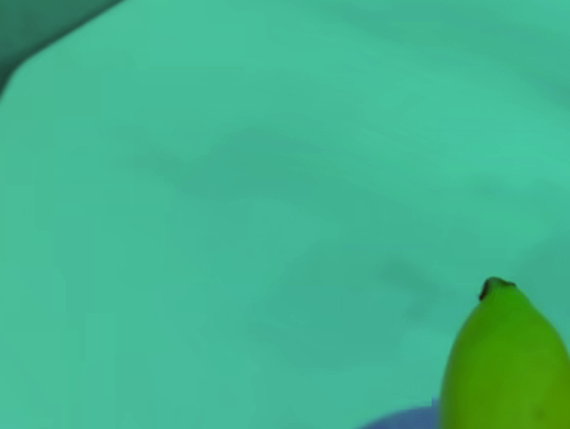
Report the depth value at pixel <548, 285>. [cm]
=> 39.9 centimeters
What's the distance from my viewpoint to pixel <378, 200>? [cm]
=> 44.9 centimeters
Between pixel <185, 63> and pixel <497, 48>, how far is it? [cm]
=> 18.4 centimeters
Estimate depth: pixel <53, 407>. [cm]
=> 38.7 centimeters
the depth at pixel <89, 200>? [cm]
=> 47.2 centimeters
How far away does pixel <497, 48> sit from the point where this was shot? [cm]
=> 52.8 centimeters
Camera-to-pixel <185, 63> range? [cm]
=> 54.8 centimeters
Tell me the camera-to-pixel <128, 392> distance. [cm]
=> 38.7 centimeters
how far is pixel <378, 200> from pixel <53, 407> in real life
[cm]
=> 17.7 centimeters
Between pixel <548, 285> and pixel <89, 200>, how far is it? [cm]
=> 23.0 centimeters
